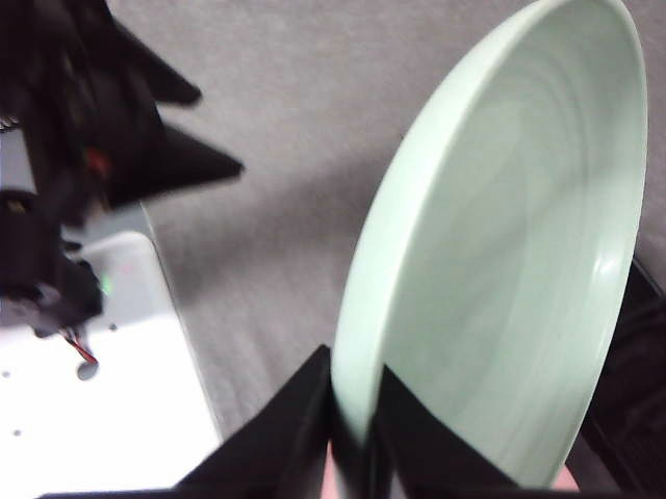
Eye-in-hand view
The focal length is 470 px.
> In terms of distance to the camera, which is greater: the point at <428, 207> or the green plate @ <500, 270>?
I'd go with the green plate @ <500, 270>.
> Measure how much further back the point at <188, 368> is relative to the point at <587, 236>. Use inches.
By about 7.6 inches.
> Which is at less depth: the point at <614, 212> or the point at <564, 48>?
The point at <564, 48> is the nearer one.
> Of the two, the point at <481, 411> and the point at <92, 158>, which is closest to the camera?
The point at <481, 411> is nearer.
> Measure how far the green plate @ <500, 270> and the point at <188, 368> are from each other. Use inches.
I'd say 11.7 inches.
